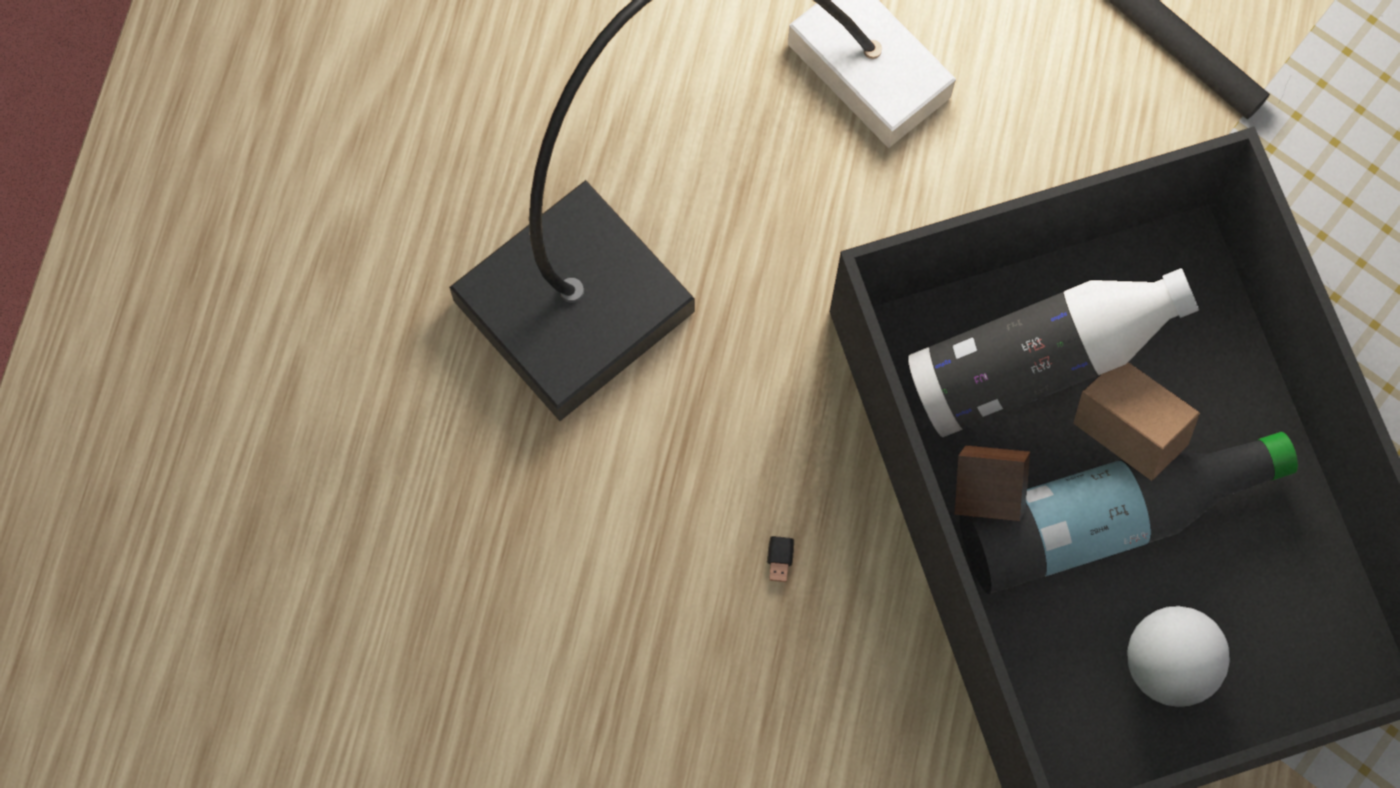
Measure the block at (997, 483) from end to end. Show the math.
Actual size ≈ 4.5 cm
Endpoints: (957, 480), (1026, 486)
Size in the image = √((1026 - 957)² + (486 - 480)²) = 69 px
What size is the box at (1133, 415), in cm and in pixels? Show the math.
Actual size ≈ 7.5 cm
Endpoints: (1090, 384), (1181, 451)
Size in the image = √((1181 - 1090)² + (451 - 384)²) = 113 px
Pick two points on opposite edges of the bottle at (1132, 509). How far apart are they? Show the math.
Actual size ≈ 5.9 cm
Endpoints: (1117, 461), (1144, 544)
Size in the image = √((1144 - 1117)² + (544 - 461)²) = 87 px
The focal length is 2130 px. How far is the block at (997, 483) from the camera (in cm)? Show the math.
Distance from the camera = focal length · actual size / size in the image = 2130 · 4.5 / 69 = 138.9 cm
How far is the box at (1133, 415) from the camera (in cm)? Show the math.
Distance from the camera = focal length · actual size / size in the image = 2130 · 7.5 / 113 = 141.4 cm
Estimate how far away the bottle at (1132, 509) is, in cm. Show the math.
Distance from the camera = focal length · actual size / size in the image = 2130 · 5.9 / 87 = 144.4 cm
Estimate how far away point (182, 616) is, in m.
1.473
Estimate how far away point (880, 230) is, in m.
1.563
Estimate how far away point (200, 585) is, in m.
1.480
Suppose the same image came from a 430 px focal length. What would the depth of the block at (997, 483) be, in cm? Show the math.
Distance from the camera = focal length · actual size / size in the image = 430 · 4.5 / 69 = 28.0 cm
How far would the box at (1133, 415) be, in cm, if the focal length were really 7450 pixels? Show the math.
Distance from the camera = focal length · actual size / size in the image = 7450 · 7.5 / 113 = 494.5 cm
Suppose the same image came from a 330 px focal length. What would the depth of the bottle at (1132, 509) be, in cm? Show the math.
Distance from the camera = focal length · actual size / size in the image = 330 · 5.9 / 87 = 22.4 cm
